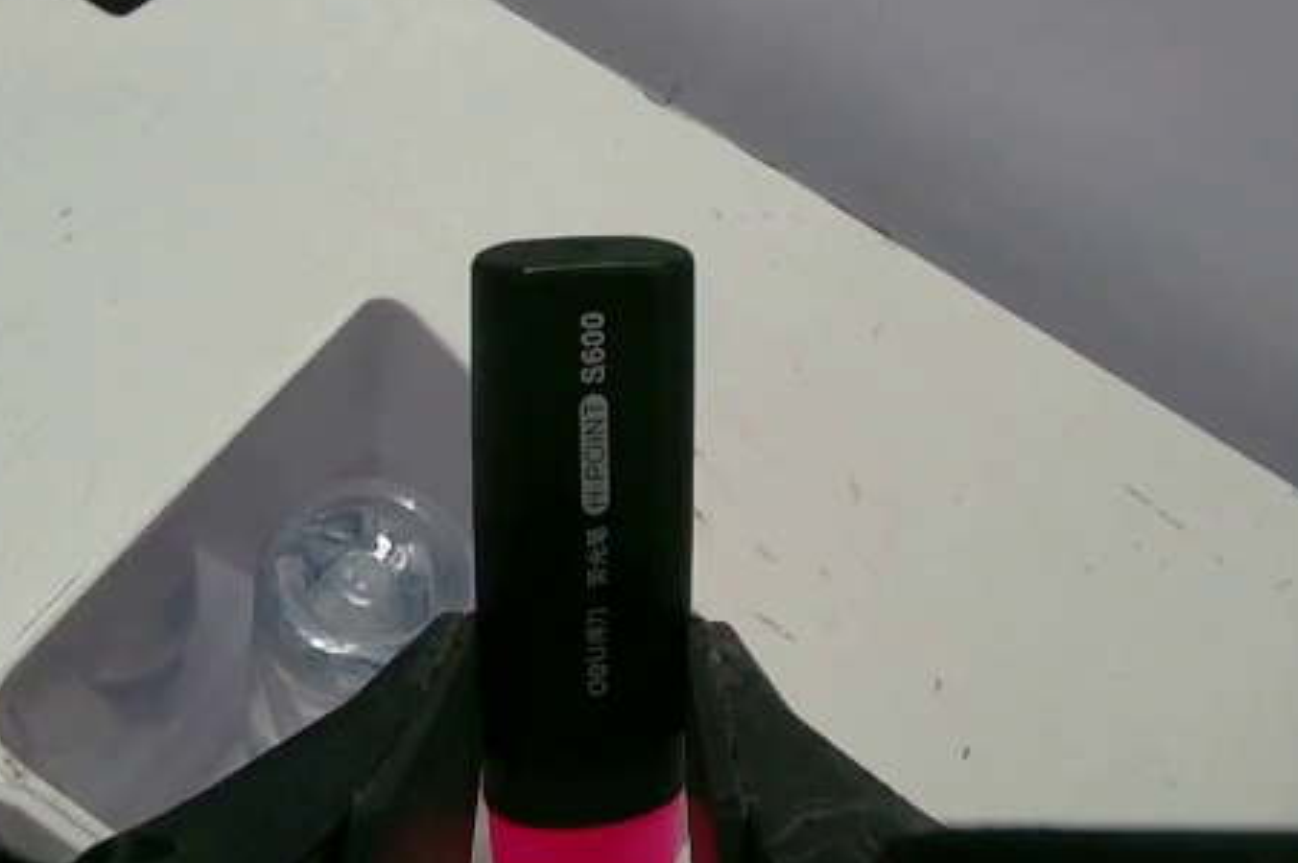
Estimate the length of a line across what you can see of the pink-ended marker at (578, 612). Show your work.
True span ~ 2.5 cm
Endpoints: (479, 612), (689, 612)
Span in pixels = 689 - 479 = 210 px
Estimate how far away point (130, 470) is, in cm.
30.4
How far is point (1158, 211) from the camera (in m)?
0.444
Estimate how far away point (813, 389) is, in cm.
39.5
